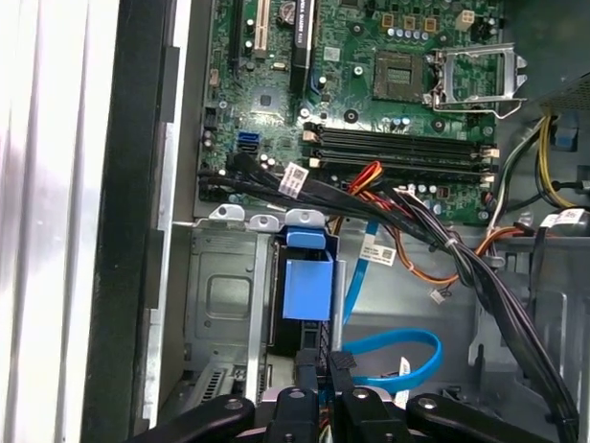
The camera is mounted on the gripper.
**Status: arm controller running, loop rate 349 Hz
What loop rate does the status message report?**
The reported loop rate is 349 Hz.

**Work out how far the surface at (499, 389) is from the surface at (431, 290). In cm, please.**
9.1 centimeters

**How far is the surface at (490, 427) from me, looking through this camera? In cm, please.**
9.6 centimeters

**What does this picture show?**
It shows the inside of an open desktop computer case, with a black gripper reaching in from the bottom edge.

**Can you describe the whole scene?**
An open computer case is seen from above, with a green motherboard at the top and a metal drive bay holding a blue part below it. Black, coloured and blue cables run across the middle and right side. A black gripper comes in from the bottom, and a pale ridged surface lies along the left edge.

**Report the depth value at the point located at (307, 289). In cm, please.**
16.9 centimeters

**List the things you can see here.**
A green circuit board, memory slots, an open metal socket bracket, black cable bundles, blue cables, a metal drive bay with a blue part, and a black gripper.

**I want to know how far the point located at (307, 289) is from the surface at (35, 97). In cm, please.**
30.2 centimeters

